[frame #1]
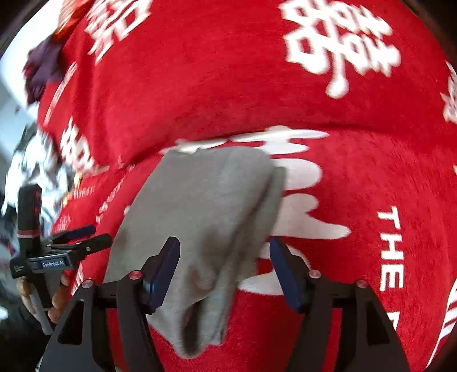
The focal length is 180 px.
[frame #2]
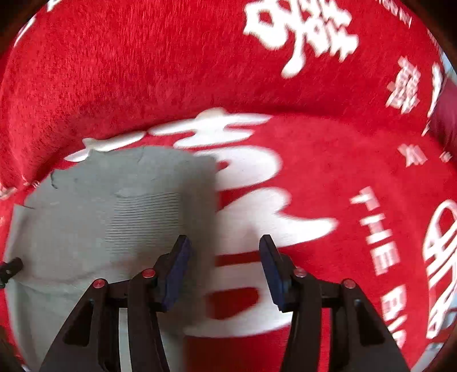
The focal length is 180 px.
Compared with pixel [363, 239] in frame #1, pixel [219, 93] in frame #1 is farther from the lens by 9.0 cm.
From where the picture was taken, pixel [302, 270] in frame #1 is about 7.8 cm away.
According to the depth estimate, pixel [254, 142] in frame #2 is 21.1 cm from the camera.
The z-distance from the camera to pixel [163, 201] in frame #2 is 15.8 cm.
